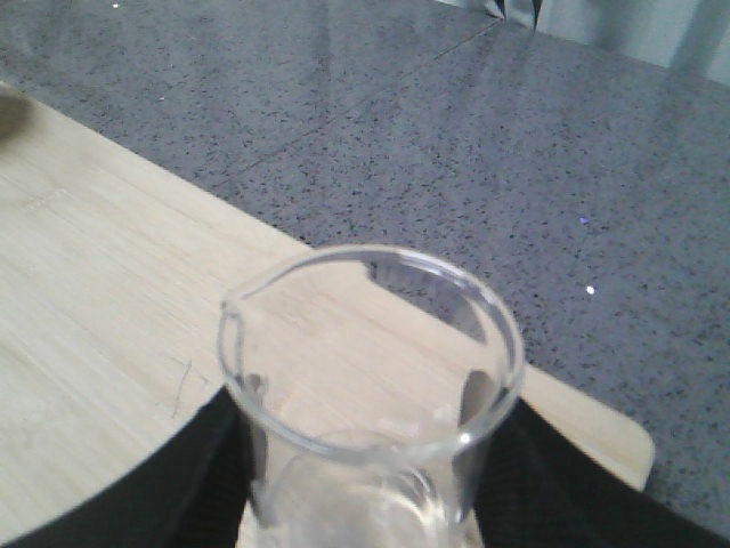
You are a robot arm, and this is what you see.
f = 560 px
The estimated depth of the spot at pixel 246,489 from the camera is 4 in.
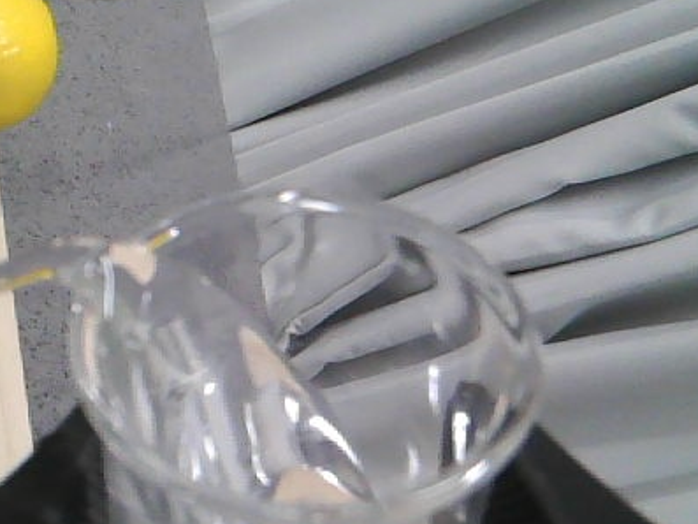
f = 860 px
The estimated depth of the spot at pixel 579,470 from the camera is 4 in.
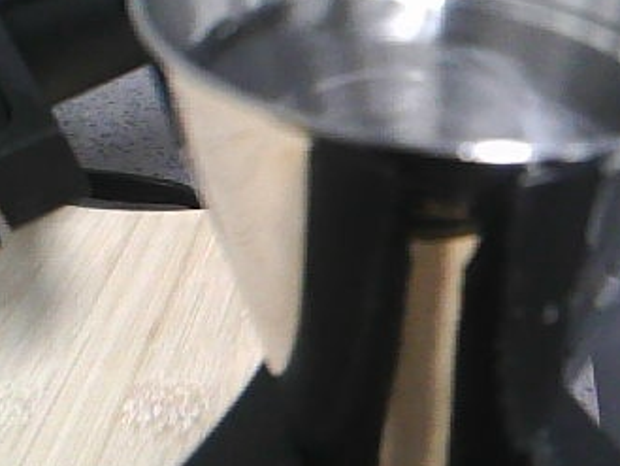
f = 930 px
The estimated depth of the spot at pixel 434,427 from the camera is 3 in.
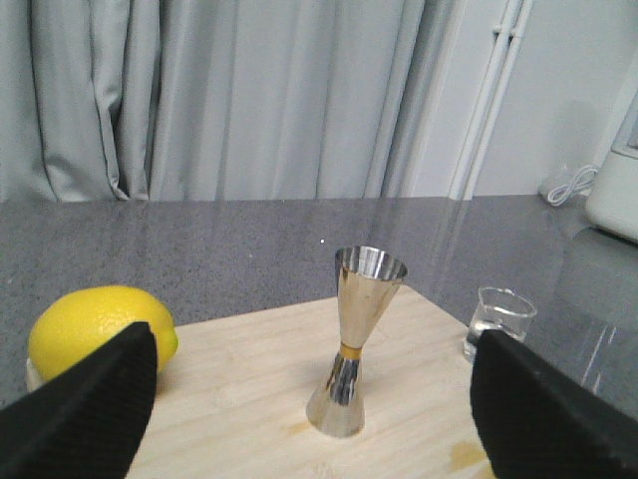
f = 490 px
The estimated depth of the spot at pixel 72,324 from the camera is 12 in.
